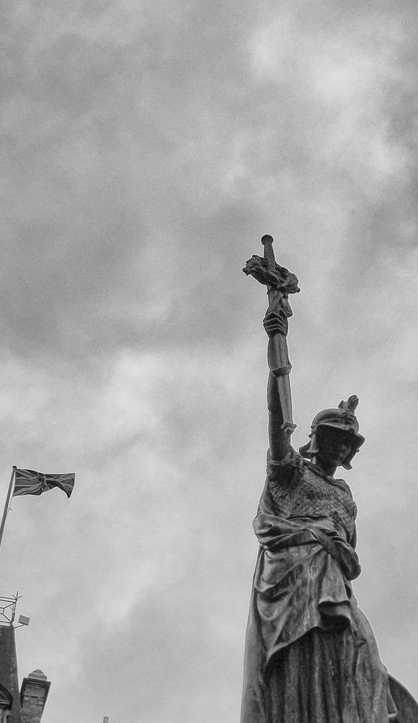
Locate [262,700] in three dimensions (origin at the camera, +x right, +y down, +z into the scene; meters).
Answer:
(0.37, 2.34, 7.21)

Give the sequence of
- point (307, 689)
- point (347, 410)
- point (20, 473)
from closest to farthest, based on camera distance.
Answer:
point (307, 689) < point (347, 410) < point (20, 473)

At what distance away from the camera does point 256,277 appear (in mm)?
9005

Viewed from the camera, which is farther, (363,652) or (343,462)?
(343,462)

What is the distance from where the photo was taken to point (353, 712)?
6997mm

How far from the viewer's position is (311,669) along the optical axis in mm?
7231

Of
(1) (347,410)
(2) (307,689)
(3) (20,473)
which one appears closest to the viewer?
(2) (307,689)

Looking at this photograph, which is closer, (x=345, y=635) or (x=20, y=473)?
(x=345, y=635)

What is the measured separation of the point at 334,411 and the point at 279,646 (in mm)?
2183

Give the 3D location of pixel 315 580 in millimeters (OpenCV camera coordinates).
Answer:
(771, 1586, 7566)

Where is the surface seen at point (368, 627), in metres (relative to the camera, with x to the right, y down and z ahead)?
(1.16, 1.94, 7.60)

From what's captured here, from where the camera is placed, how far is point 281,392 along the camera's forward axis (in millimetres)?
8336

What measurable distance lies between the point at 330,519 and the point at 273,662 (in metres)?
1.29

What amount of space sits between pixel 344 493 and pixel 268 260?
2.22 metres

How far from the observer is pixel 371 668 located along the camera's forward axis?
24.0 feet

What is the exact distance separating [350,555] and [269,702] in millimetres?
1297

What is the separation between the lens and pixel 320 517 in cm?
812

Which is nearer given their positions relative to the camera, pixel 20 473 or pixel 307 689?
pixel 307 689

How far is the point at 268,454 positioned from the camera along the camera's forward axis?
8364 millimetres

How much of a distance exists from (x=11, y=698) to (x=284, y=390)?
2142cm

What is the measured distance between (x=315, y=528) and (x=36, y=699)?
22.6 metres

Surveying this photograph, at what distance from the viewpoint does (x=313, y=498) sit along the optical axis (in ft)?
27.0

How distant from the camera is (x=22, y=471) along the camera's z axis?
120 feet
